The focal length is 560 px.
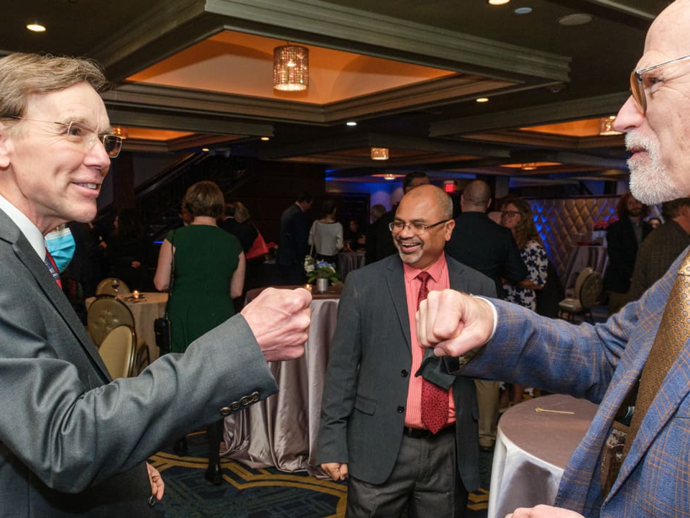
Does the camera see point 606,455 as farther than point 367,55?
No

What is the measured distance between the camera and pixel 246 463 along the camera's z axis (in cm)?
374

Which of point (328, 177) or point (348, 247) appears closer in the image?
point (348, 247)

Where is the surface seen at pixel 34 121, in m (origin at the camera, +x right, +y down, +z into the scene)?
(-0.65, -0.29, 1.14)

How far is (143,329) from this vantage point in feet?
15.6

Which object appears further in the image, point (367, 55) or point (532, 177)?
point (532, 177)

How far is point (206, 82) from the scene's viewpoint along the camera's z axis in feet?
21.2

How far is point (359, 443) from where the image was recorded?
2.12 m

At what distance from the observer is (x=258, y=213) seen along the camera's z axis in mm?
12707

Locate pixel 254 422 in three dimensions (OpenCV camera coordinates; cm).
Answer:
(-62, 112, 380)

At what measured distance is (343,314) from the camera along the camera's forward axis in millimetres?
2224

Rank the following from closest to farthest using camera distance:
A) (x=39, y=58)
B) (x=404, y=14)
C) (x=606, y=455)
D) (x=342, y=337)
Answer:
1. (x=606, y=455)
2. (x=39, y=58)
3. (x=342, y=337)
4. (x=404, y=14)

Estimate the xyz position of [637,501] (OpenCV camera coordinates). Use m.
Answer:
(0.43, 0.35, 0.84)

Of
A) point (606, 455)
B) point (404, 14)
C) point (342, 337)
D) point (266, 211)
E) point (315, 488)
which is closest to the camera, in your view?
point (606, 455)

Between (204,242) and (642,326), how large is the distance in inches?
113

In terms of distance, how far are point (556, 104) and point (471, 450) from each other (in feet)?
21.5

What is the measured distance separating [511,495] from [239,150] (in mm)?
11043

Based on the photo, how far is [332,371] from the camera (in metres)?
2.19

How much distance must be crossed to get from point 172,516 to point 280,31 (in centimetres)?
313

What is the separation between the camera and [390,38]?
4305 millimetres

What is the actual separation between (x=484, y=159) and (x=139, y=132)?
7.25 m

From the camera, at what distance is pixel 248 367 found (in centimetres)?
96

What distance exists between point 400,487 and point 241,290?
2.10 metres
